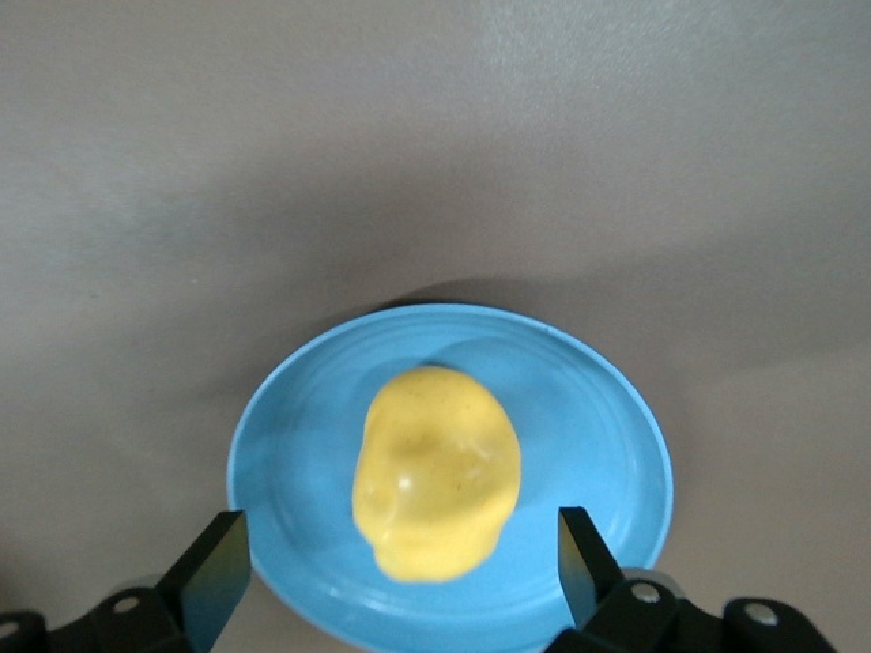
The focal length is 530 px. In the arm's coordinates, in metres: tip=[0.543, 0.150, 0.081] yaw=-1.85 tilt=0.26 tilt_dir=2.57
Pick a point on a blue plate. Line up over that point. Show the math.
Blue plate: at (594, 452)
Going straight down, the gripper lands at: (415, 455)
Gap right in the picture ≈ 0.077 m
Gap up in the picture ≈ -0.027 m
Picture right, in the arm's axes = (cos(yaw), sin(yaw)) = (cos(-1.85), sin(-1.85)) = (-0.276, -0.961)
Picture up, in the arm's axes = (-sin(yaw), cos(yaw)) = (0.961, -0.276)
Move = gap right · picture right + gap up · picture up = 0.077 · (-0.276, -0.961) + (-0.027) · (0.961, -0.276) = (-0.047, -0.067) m
Goal = tip + move = (0.543, 0.150) + (-0.047, -0.067) = (0.496, 0.083) m
Distance to move = √((-0.047)² + (-0.067)²) = 0.082 m
Lined up to begin with (within 0.02 m)? 0.082 ≥ 0.02, so no
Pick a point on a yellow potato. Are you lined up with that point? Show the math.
Yellow potato: at (437, 482)
Going straight down, the gripper lands at: (415, 455)
Gap right in the picture ≈ 0.009 m
Gap up in the picture ≈ -0.009 m
Picture right, in the arm's axes = (cos(yaw), sin(yaw)) = (cos(-1.85), sin(-1.85)) = (-0.276, -0.961)
Picture up, in the arm's axes = (-sin(yaw), cos(yaw)) = (0.961, -0.276)
Move = gap right · picture right + gap up · picture up = 0.009 · (-0.276, -0.961) + (-0.009) · (0.961, -0.276) = (-0.011, -0.006) m
Goal = tip + move = (0.543, 0.150) + (-0.011, -0.006) = (0.532, 0.144) m
Distance to move = √((-0.011)² + (-0.006)²) = 0.013 m
Lined up (within 0.02 m)? 0.013 < 0.02, so yes
